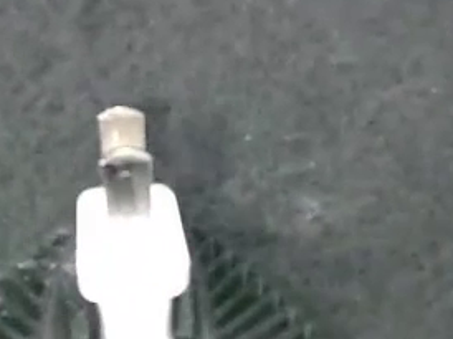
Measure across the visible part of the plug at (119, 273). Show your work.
Physical size ≈ 1.6 cm
Edges: (78, 282), (189, 260)
Apparent size = sqrt((189 - 78)^2 + (282 - 260)^2) = 113 px
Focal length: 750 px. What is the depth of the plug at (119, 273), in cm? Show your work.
Distance = focal length * physical size / apparent size = 750 * 1.6 / 113 = 10.6 cm
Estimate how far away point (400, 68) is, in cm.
11.4
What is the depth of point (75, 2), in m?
0.108
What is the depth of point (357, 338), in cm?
12.9
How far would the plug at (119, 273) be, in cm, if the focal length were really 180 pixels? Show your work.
Distance = focal length * physical size / apparent size = 180 * 1.6 / 113 = 2.5 cm
